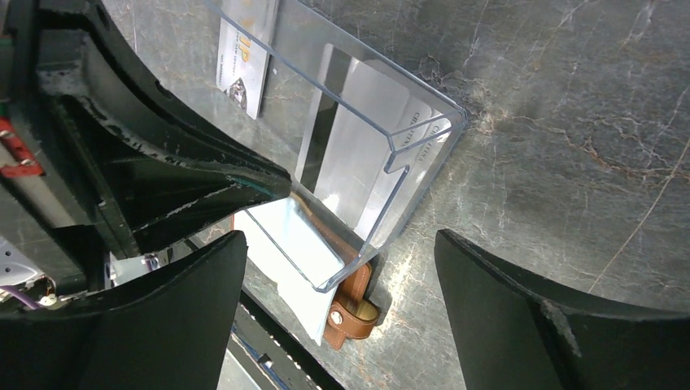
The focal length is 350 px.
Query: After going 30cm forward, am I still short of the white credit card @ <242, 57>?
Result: No
